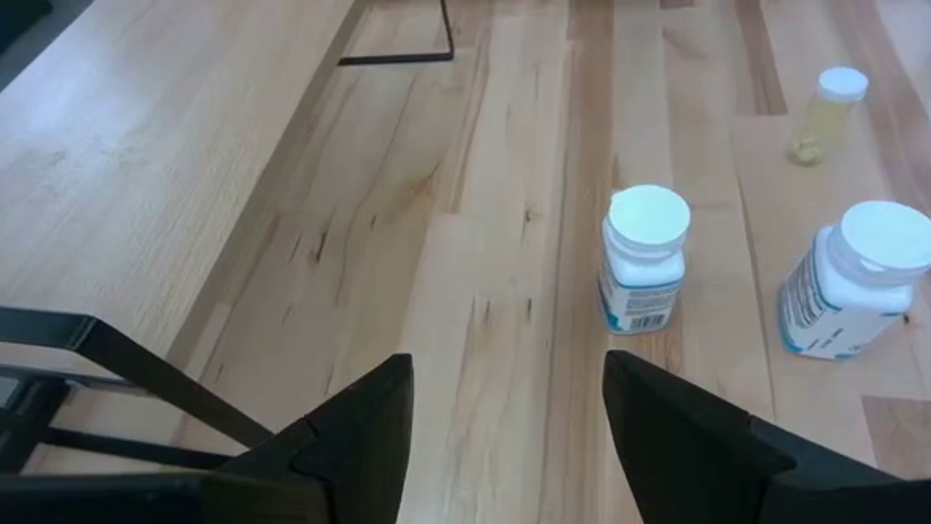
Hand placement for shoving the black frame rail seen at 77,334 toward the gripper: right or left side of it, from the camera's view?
left

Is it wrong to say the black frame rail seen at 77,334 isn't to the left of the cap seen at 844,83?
yes

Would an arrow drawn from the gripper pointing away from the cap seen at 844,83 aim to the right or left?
left

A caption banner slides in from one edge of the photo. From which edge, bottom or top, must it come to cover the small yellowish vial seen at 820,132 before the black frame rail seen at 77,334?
top

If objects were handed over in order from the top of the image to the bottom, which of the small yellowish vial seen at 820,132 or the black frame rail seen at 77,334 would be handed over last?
the black frame rail

